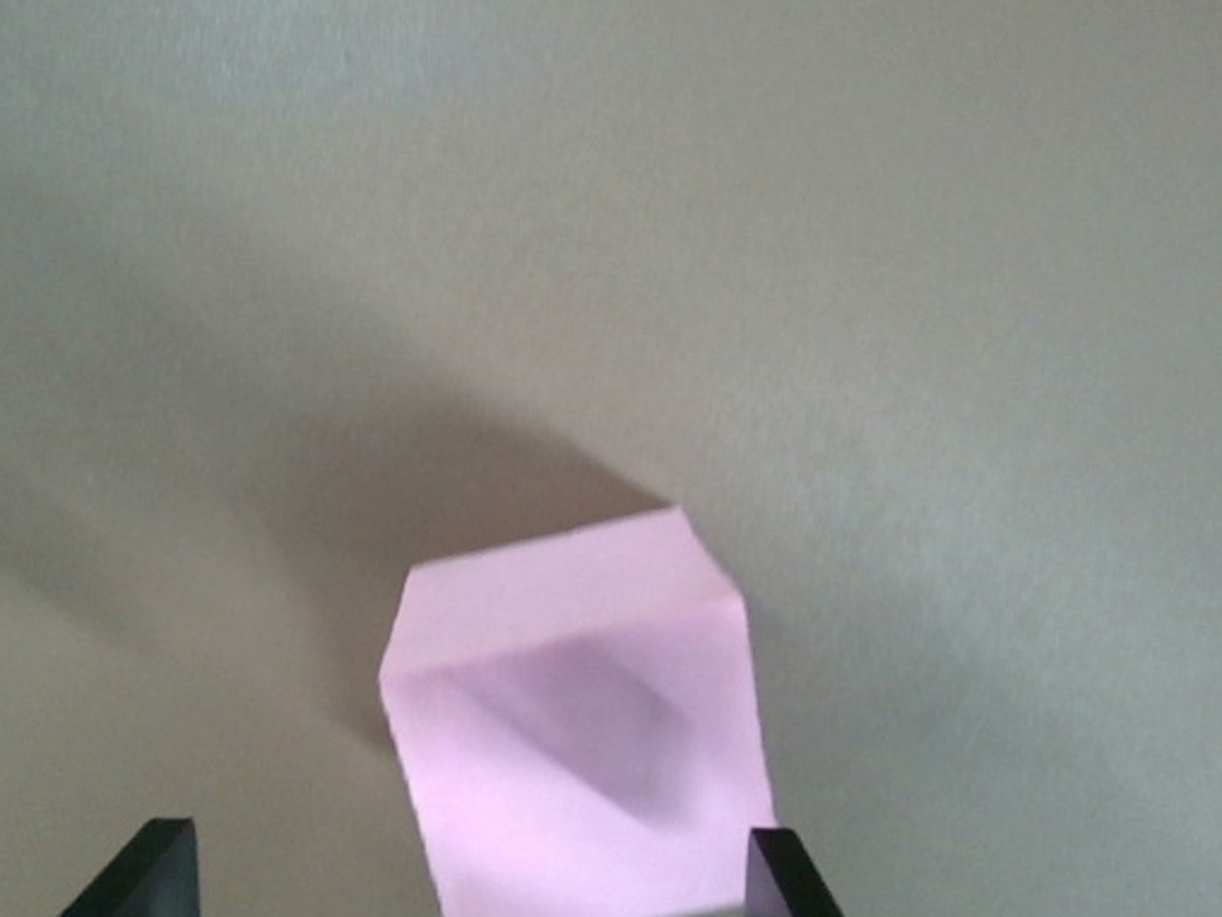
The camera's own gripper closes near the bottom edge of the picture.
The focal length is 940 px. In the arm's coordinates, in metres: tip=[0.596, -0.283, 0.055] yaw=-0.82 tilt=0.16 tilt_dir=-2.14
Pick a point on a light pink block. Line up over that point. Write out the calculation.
Light pink block: pixel (576, 742)
Going straight down, the gripper lands at: (473, 873)
Error right in the image ≈ 0.018 m
Error up in the image ≈ 0.027 m
Image right, in the arm's axes = (cos(yaw), sin(yaw)) = (cos(-0.82), sin(-0.82)) = (0.682, -0.731)
Image up, in the arm's axes = (-sin(yaw), cos(yaw)) = (0.731, 0.682)
Move = error right · image right + error up · image up = 0.018 · (0.682, -0.731) + 0.027 · (0.731, 0.682) = (0.032, 0.005) m
Target = tip + move = (0.596, -0.283) + (0.032, 0.005) = (0.628, -0.278) m
Length of the move = √(0.032² + 0.005²) = 0.032 m
Already lined up (within 0.02 m)? 0.032 ≥ 0.02, so no
